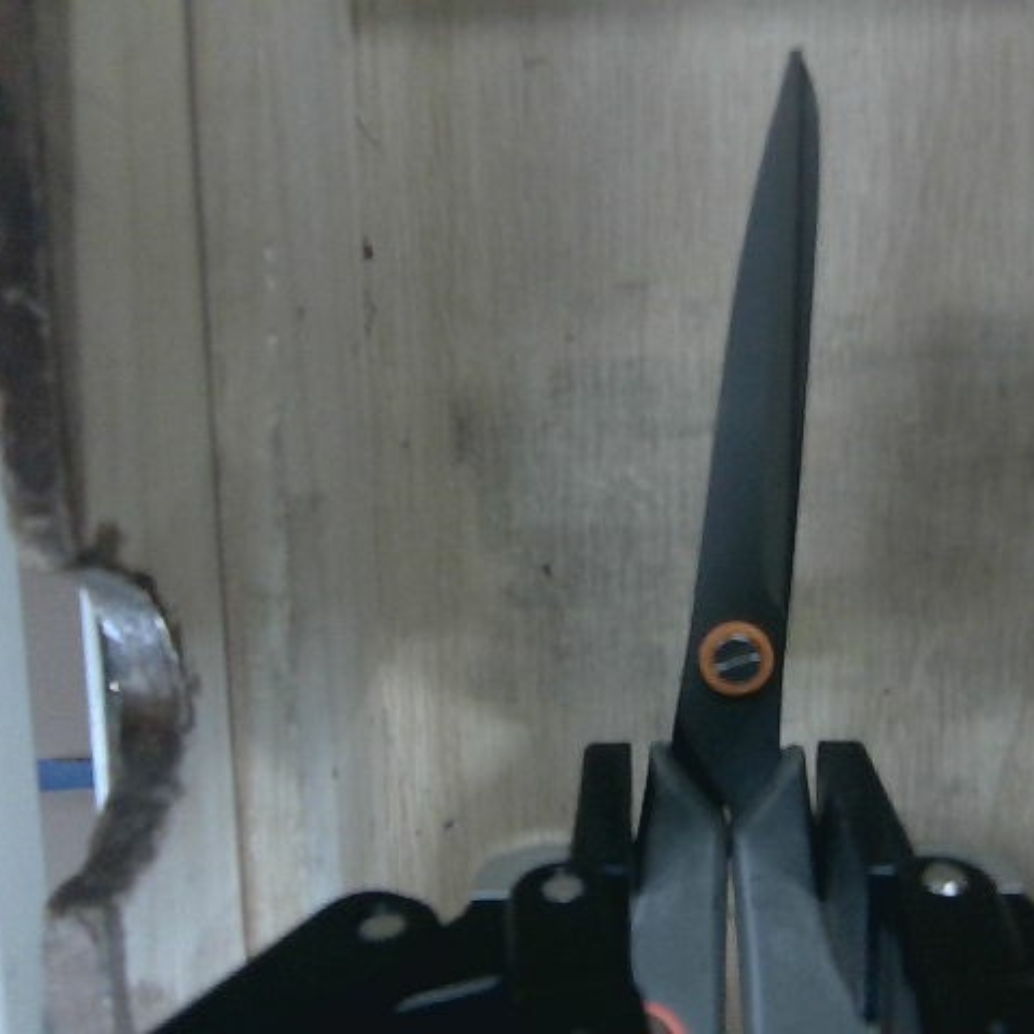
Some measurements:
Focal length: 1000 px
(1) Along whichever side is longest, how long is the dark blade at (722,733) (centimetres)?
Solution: Around 9.5 centimetres long.
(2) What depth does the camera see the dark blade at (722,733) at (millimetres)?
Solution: It's roughly 135 millimetres from the lens.
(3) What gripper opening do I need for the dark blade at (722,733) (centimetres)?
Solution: About 1.2 centimetres across.
